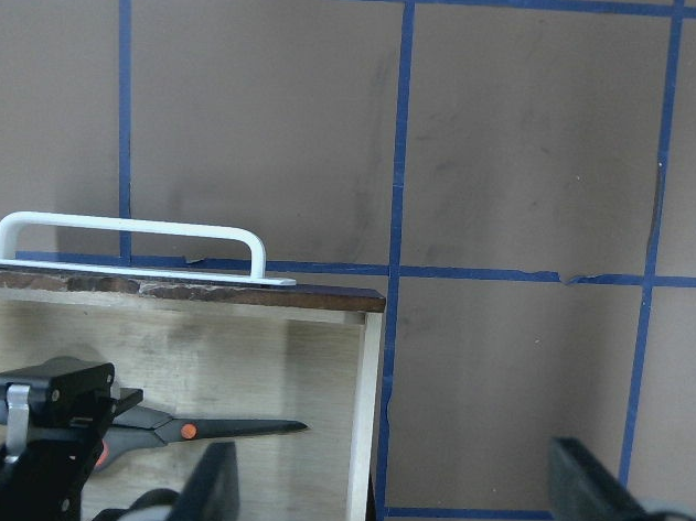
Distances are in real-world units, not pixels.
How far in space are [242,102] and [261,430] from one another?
27.5cm

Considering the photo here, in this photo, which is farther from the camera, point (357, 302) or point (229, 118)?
point (229, 118)

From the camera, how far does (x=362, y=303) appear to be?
0.29 m

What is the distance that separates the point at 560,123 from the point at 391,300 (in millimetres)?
220

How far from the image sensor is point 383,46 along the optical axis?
1.457 ft

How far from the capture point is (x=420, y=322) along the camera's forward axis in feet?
1.56

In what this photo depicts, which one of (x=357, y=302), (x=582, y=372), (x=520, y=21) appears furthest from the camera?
(x=582, y=372)

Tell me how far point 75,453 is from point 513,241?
14.80 inches

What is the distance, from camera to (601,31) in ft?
1.46

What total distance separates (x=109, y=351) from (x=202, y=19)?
0.29 metres

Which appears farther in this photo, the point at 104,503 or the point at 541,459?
the point at 541,459

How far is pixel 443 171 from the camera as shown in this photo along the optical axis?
45.8 centimetres

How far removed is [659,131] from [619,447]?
11.95 inches

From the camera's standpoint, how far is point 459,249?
468 mm

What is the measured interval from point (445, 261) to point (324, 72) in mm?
201

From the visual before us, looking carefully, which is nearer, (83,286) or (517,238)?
(83,286)

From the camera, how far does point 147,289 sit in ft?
0.95

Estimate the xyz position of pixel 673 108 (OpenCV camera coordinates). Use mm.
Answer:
(293, -137, 453)

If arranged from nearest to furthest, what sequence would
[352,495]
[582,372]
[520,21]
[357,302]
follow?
[357,302], [352,495], [520,21], [582,372]

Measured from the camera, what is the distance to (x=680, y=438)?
1.621 feet

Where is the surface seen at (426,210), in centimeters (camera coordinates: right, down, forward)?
(7.1, -4.5, 46.3)

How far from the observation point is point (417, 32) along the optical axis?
0.44 m

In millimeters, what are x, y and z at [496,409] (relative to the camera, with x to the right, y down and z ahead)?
(143, 143, 488)
